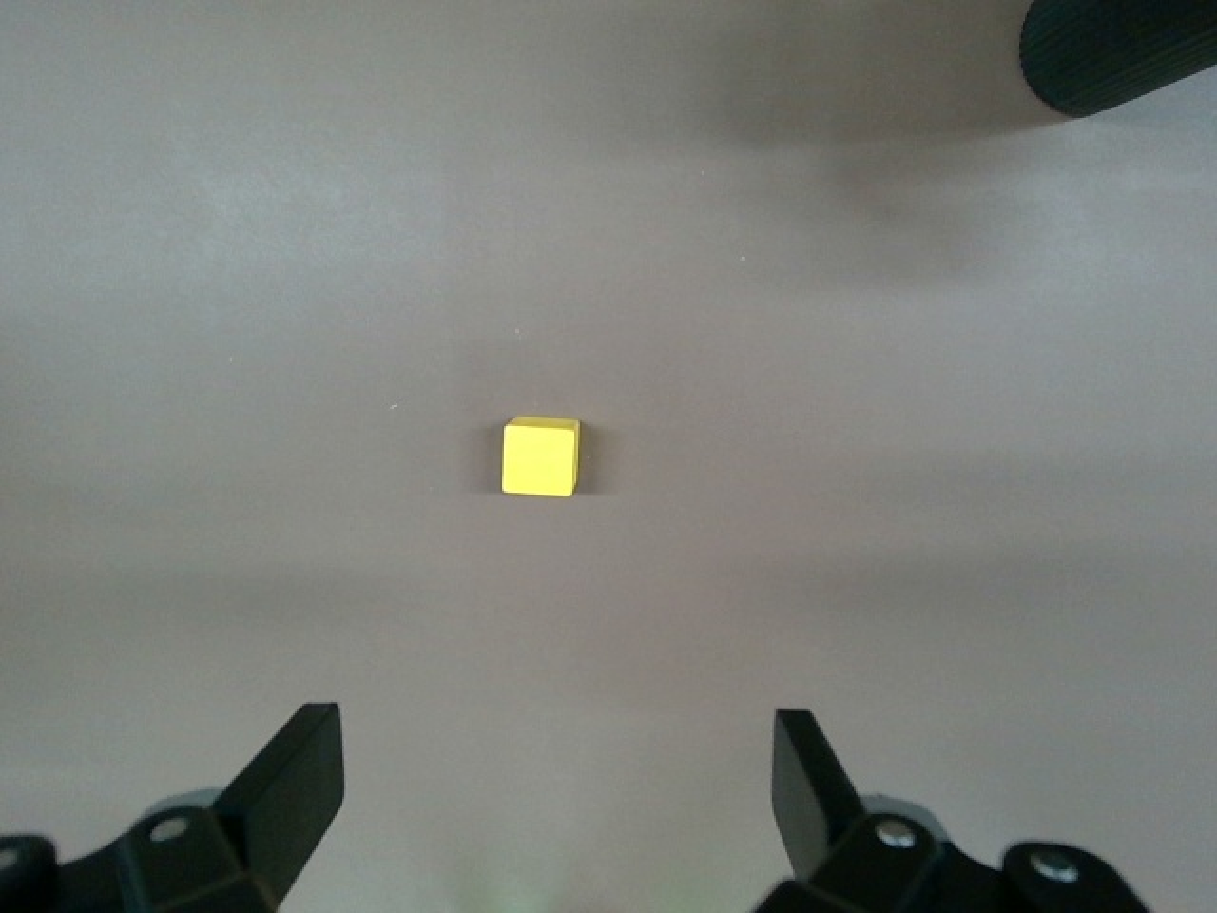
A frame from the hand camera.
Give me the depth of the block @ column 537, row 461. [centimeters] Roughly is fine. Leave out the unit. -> 52
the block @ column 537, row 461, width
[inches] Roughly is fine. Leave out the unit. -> 2
